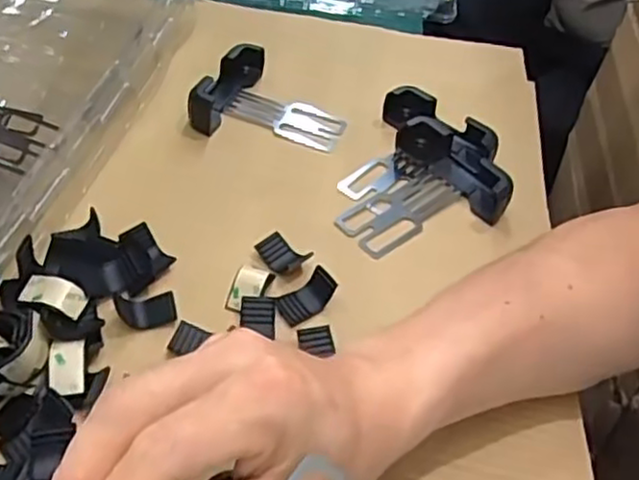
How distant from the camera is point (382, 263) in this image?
1.546ft

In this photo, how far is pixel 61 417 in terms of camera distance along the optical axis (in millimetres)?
359

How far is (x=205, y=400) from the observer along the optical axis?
25.7cm

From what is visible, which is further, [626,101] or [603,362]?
[626,101]

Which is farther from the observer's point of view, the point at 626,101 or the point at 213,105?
the point at 626,101

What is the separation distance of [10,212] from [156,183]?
0.334 ft

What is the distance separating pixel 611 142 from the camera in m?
0.721

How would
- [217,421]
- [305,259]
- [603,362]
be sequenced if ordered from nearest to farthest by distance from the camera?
[217,421] → [603,362] → [305,259]

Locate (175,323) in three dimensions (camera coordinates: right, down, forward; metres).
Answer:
(-0.085, 0.047, 0.420)

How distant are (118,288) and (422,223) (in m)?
0.209

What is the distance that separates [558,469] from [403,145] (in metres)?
0.252

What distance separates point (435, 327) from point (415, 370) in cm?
3.2

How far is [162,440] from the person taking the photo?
24.7cm

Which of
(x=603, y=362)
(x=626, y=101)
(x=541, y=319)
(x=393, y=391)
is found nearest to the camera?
(x=393, y=391)

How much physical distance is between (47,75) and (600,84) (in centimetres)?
58.4

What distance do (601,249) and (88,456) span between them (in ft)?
0.905

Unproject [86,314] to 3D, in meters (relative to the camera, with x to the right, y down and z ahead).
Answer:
(-0.136, 0.041, 0.417)

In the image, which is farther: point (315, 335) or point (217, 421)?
point (315, 335)

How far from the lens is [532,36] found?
1.013 meters

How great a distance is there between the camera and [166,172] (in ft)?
1.674

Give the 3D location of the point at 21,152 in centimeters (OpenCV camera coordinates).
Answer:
(-20.3, -6.0, 46.9)

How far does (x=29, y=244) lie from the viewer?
423mm

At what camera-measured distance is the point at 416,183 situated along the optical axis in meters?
0.529
